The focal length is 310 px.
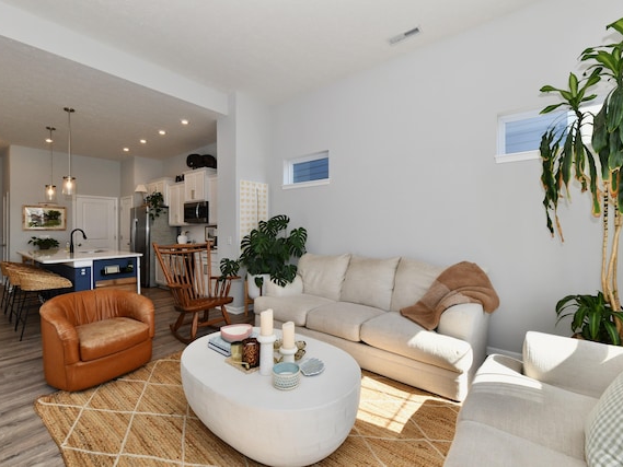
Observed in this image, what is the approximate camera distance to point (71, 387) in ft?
7.33

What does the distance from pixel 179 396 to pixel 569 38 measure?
424cm

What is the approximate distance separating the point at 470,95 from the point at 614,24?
4.04ft

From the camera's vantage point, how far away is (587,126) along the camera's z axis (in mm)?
2669

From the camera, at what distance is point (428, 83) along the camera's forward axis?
3.38 metres

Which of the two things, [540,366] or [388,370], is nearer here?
[540,366]

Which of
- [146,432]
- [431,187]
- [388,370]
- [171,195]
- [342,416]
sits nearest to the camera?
[342,416]

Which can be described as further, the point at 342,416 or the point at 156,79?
the point at 156,79

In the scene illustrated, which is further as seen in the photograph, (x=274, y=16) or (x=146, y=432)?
(x=274, y=16)

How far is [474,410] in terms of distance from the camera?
56.9 inches

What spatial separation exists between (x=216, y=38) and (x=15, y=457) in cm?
363

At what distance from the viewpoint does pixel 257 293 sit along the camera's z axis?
12.7 ft

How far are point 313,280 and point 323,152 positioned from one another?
1.81 meters

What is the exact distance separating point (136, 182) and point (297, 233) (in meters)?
4.96

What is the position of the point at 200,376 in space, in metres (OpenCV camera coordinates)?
(-0.63, 0.81, 1.73)

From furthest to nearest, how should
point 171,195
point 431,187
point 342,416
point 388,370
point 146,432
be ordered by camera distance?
point 171,195 → point 431,187 → point 388,370 → point 146,432 → point 342,416

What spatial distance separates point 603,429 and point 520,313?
2022 mm

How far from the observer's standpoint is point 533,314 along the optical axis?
2818mm

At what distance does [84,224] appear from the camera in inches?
280

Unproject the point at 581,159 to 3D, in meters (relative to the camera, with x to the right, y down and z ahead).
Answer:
(1.79, -0.49, 2.12)

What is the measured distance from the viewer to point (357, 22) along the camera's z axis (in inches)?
117

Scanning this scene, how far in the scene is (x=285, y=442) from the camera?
4.74 feet

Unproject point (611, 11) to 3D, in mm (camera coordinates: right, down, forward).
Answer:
(2341, -1739, 2504)
